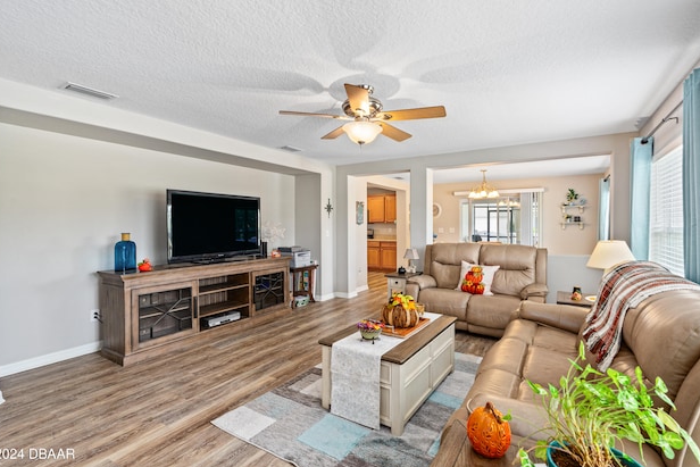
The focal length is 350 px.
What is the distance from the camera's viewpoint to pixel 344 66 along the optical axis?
2371 mm

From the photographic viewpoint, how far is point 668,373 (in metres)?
1.22

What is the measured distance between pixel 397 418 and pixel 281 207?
4317mm

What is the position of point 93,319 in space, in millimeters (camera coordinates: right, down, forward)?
(-2636, 888, 3545)

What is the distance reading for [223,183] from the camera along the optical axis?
491 centimetres

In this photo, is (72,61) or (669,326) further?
(72,61)

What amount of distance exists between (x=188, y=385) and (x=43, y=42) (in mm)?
2544

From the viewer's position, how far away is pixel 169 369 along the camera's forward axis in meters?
3.11

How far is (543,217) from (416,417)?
724 centimetres

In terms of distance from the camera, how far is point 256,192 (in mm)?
5403

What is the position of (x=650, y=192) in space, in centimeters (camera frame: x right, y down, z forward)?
(282, -38, 329)

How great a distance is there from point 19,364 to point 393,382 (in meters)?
3.36

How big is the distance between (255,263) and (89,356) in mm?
1929

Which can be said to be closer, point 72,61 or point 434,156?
point 72,61

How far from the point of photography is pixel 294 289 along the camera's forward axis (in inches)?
219

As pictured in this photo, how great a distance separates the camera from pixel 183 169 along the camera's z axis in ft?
14.4

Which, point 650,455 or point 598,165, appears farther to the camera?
point 598,165

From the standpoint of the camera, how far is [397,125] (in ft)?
12.4

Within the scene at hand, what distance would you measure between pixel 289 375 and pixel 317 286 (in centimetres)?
297

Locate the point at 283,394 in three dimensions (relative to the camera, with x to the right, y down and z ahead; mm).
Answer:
(-508, 1230, 2643)

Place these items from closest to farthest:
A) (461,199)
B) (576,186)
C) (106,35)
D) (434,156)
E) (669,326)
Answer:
(669,326) → (106,35) → (434,156) → (576,186) → (461,199)

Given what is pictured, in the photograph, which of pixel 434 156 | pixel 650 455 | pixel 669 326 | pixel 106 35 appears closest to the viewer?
pixel 650 455

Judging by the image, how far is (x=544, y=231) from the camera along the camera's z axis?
8102 millimetres
